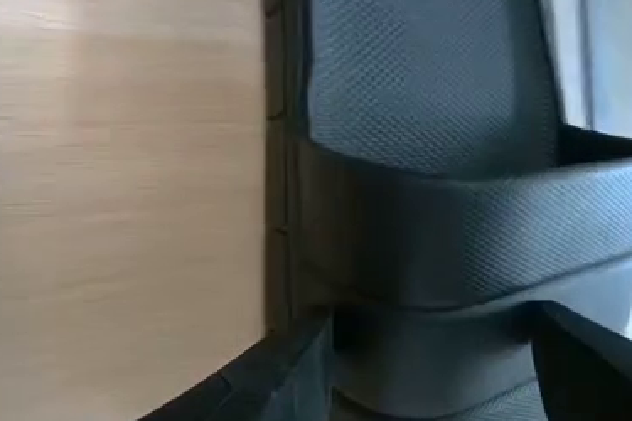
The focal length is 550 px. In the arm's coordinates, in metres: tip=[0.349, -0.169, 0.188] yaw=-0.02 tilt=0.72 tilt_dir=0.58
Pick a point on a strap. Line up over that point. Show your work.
Strap: at (428, 324)
Going straight down, the gripper lands at: (441, 325)
Offset right in the picture ≈ -0.011 m
Offset up in the picture ≈ 0.002 m
Picture right, in the arm's axes = (cos(yaw), sin(yaw)) = (cos(-0.02), sin(-0.02)) = (1.000, -0.020)
Picture up, in the arm's axes = (-sin(yaw), cos(yaw)) = (0.020, 1.000)
Move = offset right * picture right + offset up * picture up = -0.011 * (1.000, -0.020) + 0.002 * (0.020, 1.000) = (-0.011, 0.002) m
New position = tip + move = (0.349, -0.169) + (-0.011, 0.002) = (0.338, -0.167) m
Distance to move = sqrt((-0.011)^2 + 0.002^2) = 0.011 m
Lined up already (within 0.02 m)? 0.011 < 0.02, so yes
